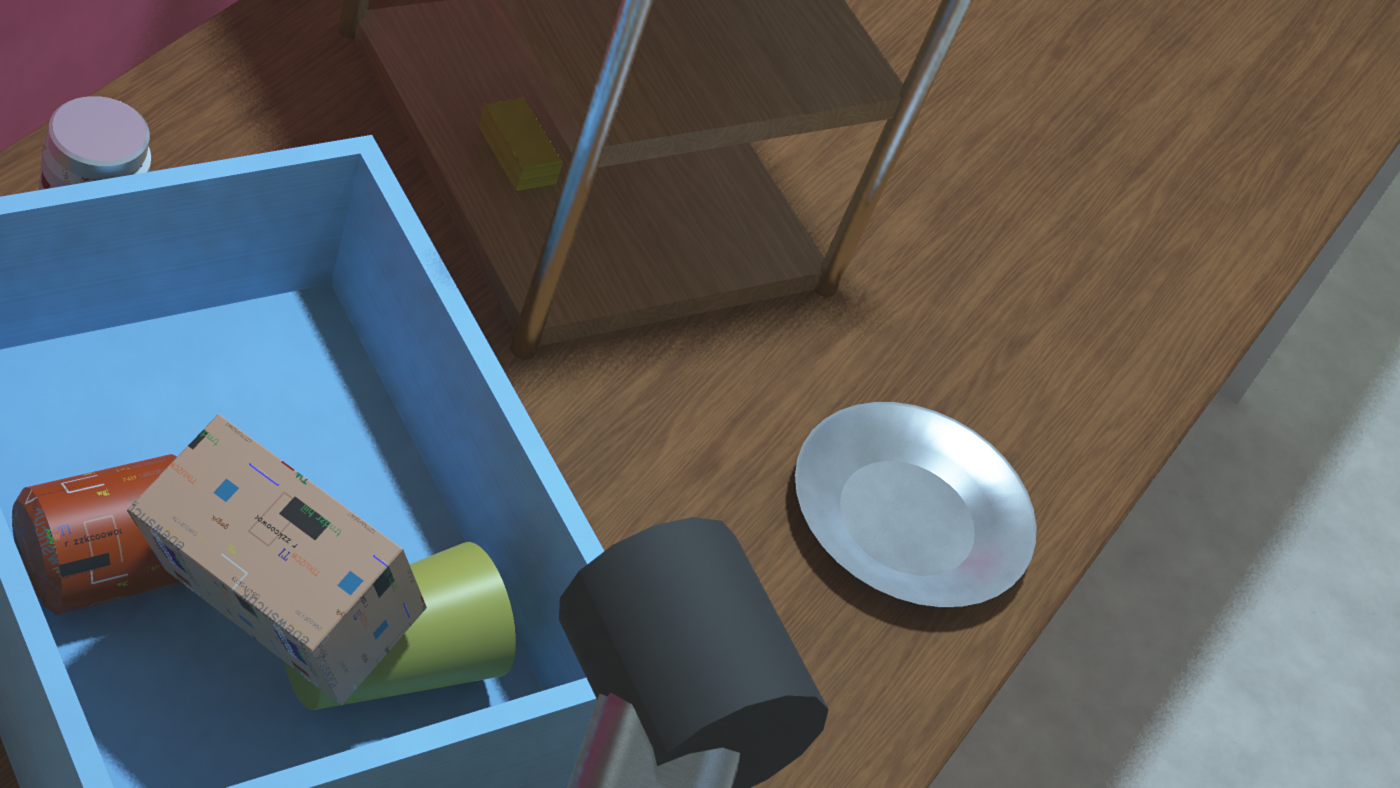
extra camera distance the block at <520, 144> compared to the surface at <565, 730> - 0.35 m
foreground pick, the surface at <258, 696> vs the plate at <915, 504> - The surface at <258, 696>
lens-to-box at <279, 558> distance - 1.15 m
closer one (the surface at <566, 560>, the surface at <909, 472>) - The surface at <566, 560>
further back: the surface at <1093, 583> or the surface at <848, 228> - The surface at <1093, 583>
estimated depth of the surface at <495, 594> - 1.25 m
